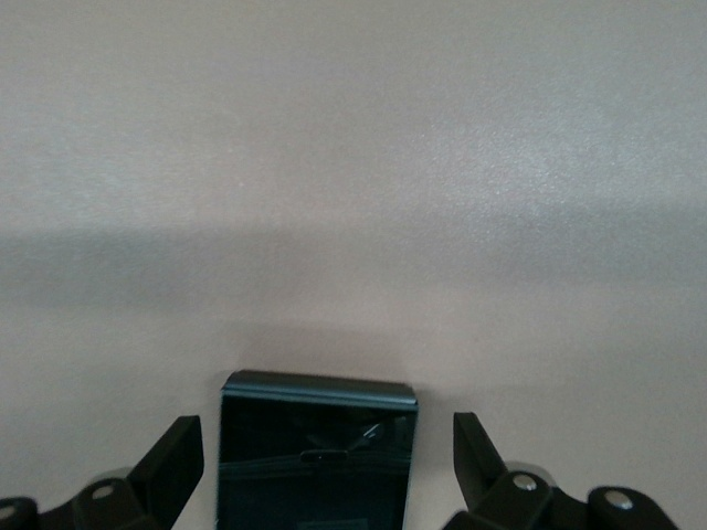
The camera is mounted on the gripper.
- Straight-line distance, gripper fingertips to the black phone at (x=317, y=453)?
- 1.2 centimeters
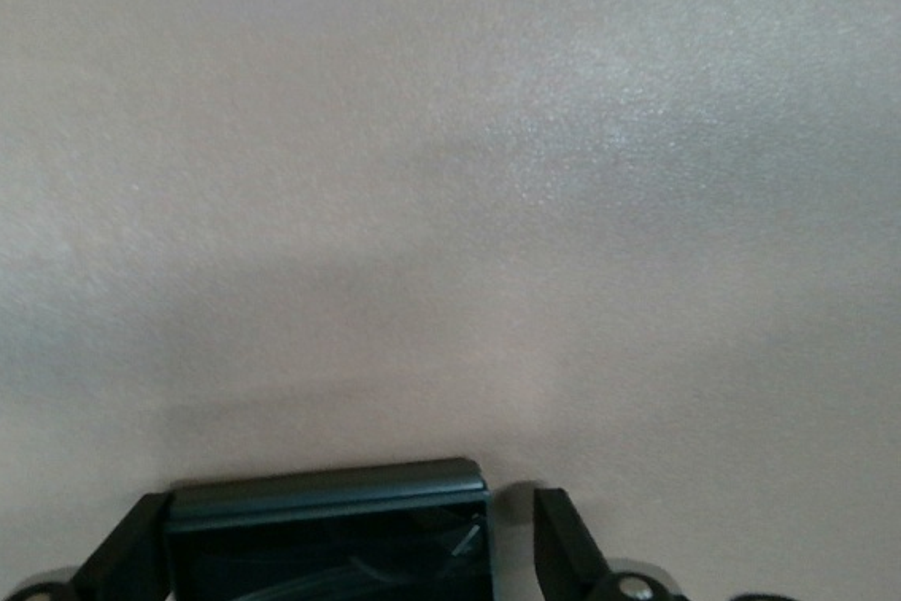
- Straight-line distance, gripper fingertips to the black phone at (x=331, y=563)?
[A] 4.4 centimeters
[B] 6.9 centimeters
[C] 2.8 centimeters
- [C] 2.8 centimeters
